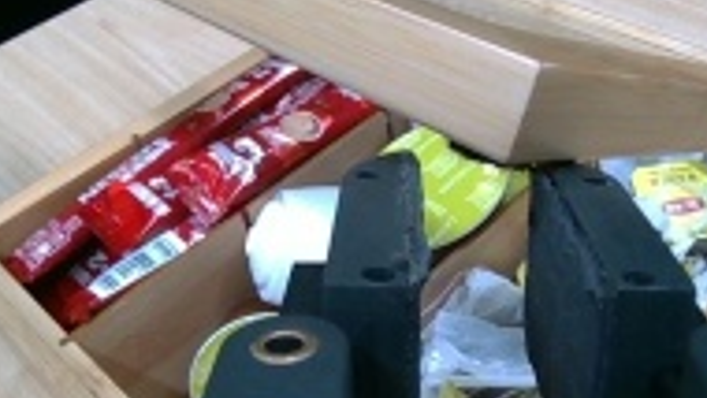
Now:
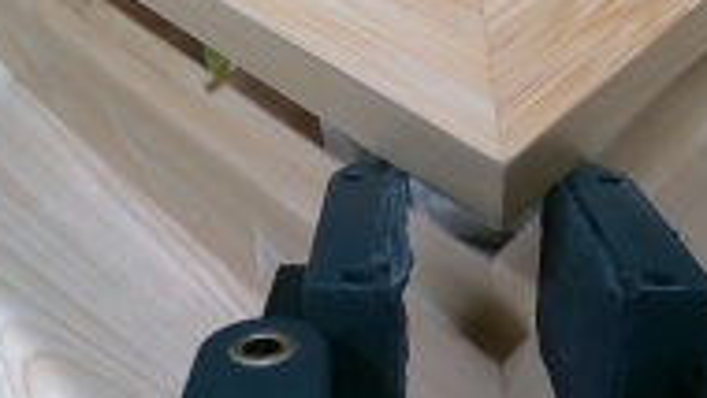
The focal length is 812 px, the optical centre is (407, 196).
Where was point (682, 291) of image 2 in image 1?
on the gripper
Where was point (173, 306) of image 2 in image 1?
out of view
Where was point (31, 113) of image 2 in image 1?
out of view
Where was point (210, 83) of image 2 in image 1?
out of view
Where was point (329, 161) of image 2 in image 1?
out of view
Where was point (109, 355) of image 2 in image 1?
out of view
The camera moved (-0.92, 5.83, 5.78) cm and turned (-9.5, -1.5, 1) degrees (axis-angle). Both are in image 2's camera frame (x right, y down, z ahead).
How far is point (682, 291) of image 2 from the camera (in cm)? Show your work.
In image 1: it moves with the camera, so can't triangulate
Depth: about 7.1 cm
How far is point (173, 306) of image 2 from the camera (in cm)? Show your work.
In image 1: out of view, so can't triangulate
Depth: about 21.5 cm
